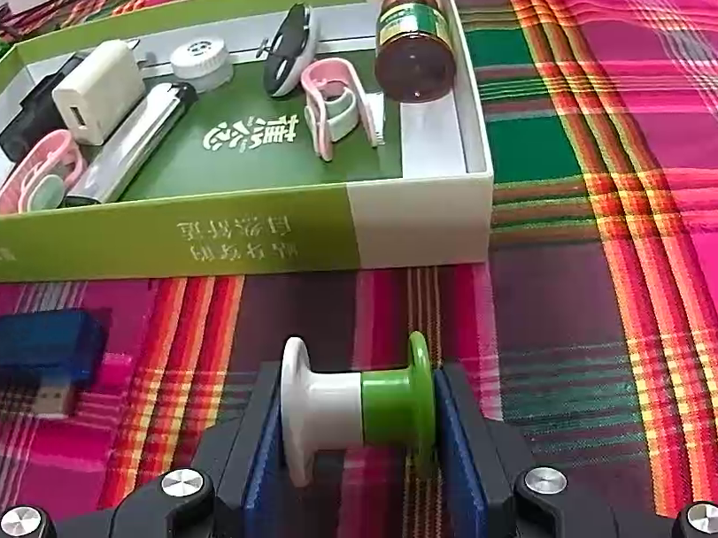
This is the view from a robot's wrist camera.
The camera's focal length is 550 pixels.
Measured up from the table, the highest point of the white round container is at 1.0 inches.
